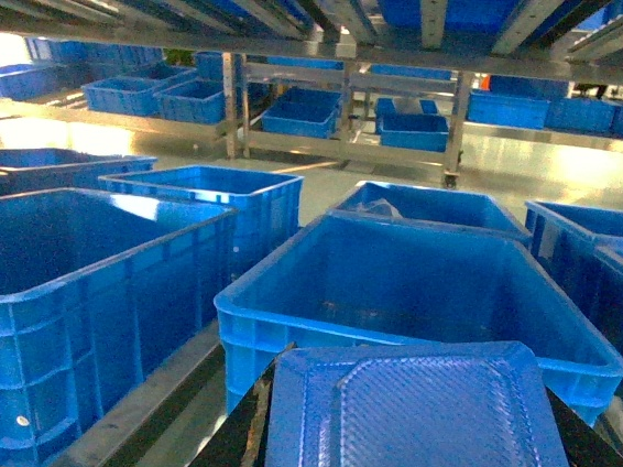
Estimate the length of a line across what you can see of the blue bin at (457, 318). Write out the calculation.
Physical size: about 32.7 cm
Endpoints: (216, 299), (595, 329)
Size in pixels = sqrt((595 - 216)^2 + (329 - 299)^2) = 380 px
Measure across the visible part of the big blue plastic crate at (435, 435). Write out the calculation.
Physical size: about 4.4 cm
Endpoints: (269, 435), (559, 435)
Size in pixels = 559 - 269 = 290 px
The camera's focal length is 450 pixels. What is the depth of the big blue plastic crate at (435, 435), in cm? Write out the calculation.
Depth = focal length * physical size / size in pixels = 450 * 4.4 / 290 = 6.8 cm
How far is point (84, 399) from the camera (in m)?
0.410
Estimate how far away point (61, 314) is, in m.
0.368
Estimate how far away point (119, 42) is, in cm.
111.8
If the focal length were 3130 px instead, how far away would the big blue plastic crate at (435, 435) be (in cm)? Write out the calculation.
Depth = focal length * physical size / size in pixels = 3130 * 4.4 / 290 = 47.5 cm
